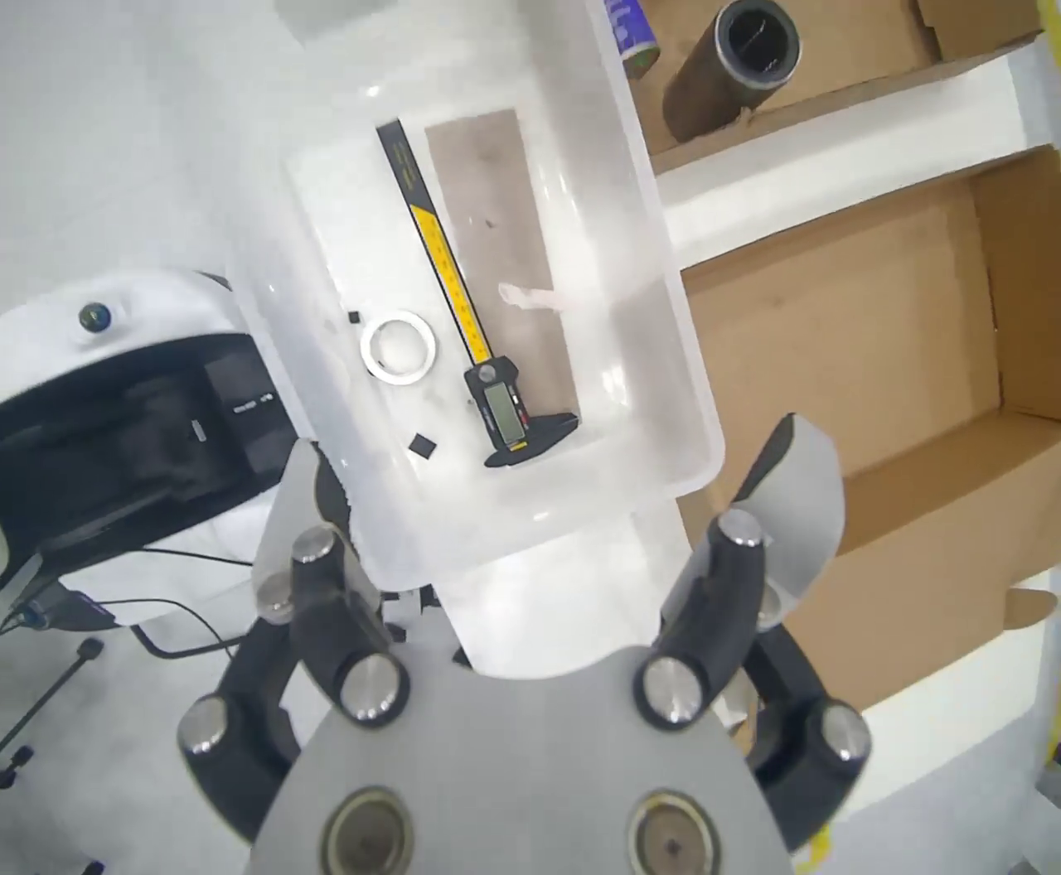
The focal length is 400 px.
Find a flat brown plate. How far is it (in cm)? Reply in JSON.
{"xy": [497, 234], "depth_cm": 26.3}
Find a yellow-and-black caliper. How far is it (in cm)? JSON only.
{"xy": [462, 330], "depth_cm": 26.6}
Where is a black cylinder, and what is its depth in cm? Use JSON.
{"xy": [729, 67], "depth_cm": 19.2}
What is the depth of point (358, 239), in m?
0.26
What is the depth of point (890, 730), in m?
0.39
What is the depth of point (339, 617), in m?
0.07
